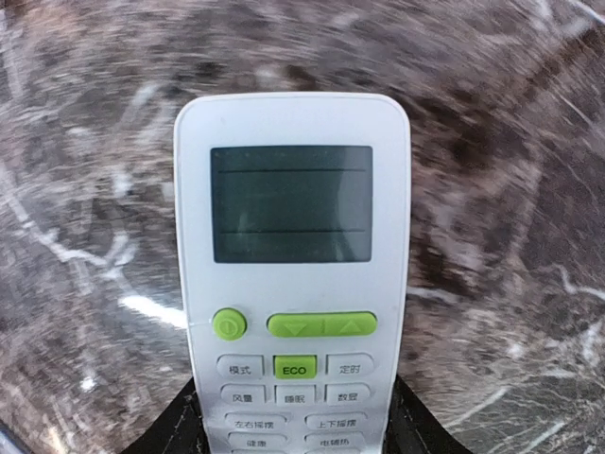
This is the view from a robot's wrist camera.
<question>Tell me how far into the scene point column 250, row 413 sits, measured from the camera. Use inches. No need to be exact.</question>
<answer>It's roughly 3 in from the lens.</answer>
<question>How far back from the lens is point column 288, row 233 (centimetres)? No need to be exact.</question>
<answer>Estimated at 7 cm.</answer>
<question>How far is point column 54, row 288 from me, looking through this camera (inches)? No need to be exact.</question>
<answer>Estimated at 7 in.</answer>
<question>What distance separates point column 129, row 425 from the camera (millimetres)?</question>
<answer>Its depth is about 178 mm.</answer>
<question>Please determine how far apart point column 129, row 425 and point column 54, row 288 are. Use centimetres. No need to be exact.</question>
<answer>Approximately 11 cm.</answer>
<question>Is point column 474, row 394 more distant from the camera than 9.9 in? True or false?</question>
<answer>False</answer>
